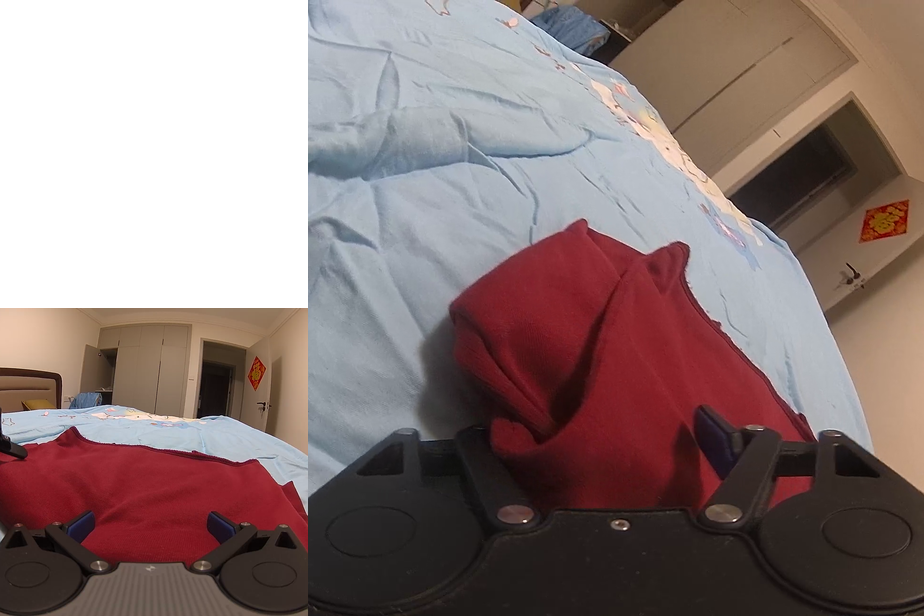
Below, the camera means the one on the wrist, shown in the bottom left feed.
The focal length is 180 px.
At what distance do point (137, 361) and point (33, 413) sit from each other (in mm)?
2372

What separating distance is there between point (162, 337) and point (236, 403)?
7.354ft

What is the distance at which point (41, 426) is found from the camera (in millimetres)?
621

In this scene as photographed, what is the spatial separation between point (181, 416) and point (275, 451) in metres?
2.466

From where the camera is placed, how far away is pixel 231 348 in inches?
96.09

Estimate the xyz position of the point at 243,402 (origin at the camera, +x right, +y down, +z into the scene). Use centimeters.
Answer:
(148.7, -101.8, 254.4)

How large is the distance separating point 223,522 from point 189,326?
11.000ft

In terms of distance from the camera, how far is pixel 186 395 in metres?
2.725

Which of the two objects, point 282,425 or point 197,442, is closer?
point 197,442

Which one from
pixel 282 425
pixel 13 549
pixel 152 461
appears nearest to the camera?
pixel 13 549

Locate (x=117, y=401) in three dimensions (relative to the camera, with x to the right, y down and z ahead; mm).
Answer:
(-653, -1089, 2965)

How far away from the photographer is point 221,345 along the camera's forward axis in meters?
2.407

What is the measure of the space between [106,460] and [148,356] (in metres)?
3.023

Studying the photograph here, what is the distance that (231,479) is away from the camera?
21.2 centimetres

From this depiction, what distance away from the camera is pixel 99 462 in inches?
9.02

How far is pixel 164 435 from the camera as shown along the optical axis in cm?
52.7

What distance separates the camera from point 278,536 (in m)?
0.065

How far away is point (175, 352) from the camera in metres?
2.544

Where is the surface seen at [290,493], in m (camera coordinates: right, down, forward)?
(0.187, 0.039, 0.183)

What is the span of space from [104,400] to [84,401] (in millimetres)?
599

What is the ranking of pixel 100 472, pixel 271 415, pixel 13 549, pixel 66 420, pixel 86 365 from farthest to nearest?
pixel 86 365 > pixel 271 415 > pixel 66 420 > pixel 100 472 > pixel 13 549

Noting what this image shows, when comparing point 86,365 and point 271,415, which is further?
point 86,365

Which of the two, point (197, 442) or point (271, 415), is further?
point (271, 415)
